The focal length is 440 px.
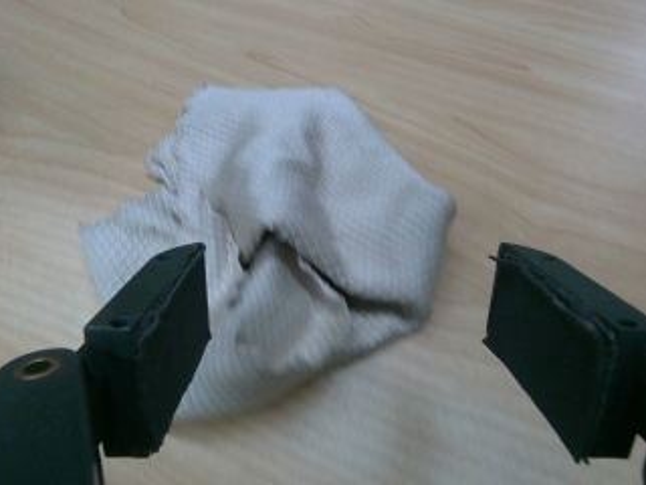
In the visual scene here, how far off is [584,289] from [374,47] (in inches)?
8.06

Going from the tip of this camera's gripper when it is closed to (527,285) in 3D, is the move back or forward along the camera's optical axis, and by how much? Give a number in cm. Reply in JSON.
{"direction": "back", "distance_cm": 2.9}

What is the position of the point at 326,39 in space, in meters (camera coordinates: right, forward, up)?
(0.002, 0.247, 0.114)

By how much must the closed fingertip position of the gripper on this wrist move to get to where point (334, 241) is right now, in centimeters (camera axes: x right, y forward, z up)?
(-0.2, 4.3, 0.7)

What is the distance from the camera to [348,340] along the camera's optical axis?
0.145m

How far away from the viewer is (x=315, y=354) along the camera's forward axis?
124mm

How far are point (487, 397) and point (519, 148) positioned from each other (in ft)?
0.386

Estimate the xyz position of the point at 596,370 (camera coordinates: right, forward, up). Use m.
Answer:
(0.041, 0.066, -0.019)

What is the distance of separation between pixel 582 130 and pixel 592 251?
0.071m

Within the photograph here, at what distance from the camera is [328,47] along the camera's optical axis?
0.242 metres

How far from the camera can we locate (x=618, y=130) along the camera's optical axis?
0.695 feet

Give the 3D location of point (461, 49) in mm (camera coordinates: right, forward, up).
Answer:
(76, 244, 107)

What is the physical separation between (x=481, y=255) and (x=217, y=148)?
0.373 feet

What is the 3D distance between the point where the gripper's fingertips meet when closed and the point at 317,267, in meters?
0.033

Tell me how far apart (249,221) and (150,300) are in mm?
73

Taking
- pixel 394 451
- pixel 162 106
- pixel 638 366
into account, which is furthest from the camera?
pixel 162 106

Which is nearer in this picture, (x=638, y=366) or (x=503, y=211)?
(x=638, y=366)

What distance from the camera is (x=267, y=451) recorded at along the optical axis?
132 mm

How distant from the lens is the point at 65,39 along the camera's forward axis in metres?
0.241

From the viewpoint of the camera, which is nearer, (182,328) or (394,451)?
(182,328)

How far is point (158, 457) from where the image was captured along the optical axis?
0.426ft

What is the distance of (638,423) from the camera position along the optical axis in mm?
66

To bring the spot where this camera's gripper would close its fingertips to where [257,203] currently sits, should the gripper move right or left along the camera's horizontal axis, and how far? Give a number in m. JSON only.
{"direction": "left", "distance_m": 0.027}

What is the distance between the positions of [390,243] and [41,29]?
9.51 inches

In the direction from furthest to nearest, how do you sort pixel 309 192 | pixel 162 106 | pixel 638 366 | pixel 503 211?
pixel 162 106 → pixel 503 211 → pixel 309 192 → pixel 638 366

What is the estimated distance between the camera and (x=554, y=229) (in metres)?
0.179

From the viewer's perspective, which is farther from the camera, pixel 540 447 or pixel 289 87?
pixel 289 87
